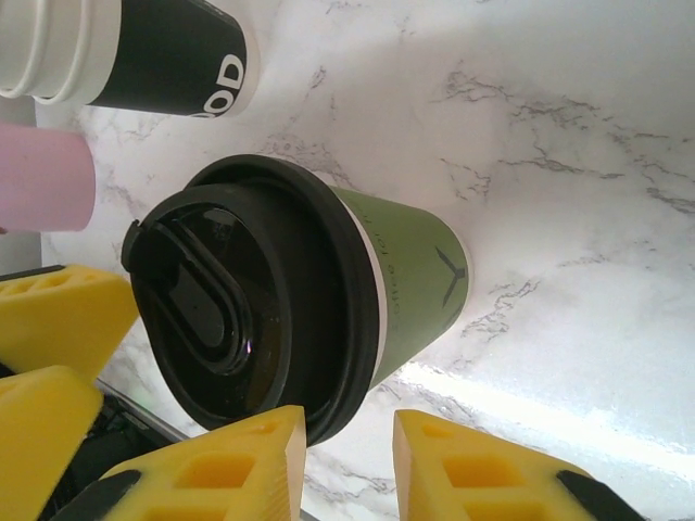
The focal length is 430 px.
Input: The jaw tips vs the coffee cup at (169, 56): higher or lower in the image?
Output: lower
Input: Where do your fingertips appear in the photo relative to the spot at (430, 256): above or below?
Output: below
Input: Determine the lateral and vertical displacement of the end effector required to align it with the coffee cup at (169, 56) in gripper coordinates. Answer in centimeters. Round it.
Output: left: 10 centimeters; up: 8 centimeters
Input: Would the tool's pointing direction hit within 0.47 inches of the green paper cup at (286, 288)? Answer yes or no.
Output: no
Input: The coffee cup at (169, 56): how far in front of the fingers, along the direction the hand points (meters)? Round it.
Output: about 0.18 meters
